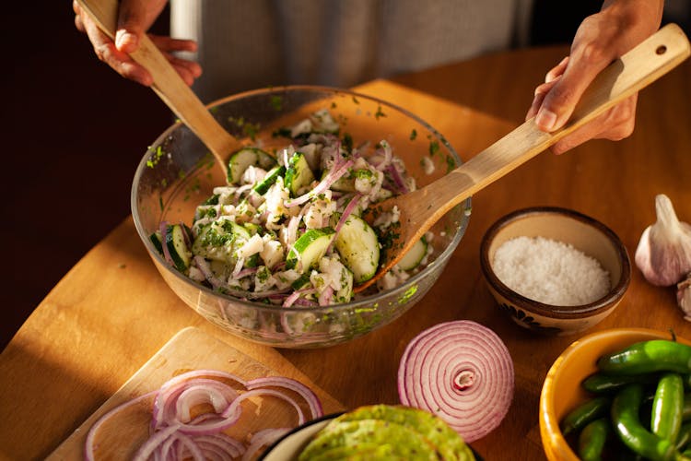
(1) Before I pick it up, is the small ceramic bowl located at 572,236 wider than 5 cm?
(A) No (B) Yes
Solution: (B)
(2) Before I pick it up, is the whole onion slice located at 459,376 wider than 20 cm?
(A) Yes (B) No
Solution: (B)
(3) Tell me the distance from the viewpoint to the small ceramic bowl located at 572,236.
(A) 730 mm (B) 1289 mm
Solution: (A)
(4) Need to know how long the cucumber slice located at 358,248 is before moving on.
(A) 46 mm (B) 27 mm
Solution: (A)
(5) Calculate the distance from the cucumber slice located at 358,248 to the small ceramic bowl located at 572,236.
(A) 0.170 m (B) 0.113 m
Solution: (A)
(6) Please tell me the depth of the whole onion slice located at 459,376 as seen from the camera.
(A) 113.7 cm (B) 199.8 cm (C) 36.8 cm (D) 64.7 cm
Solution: (D)
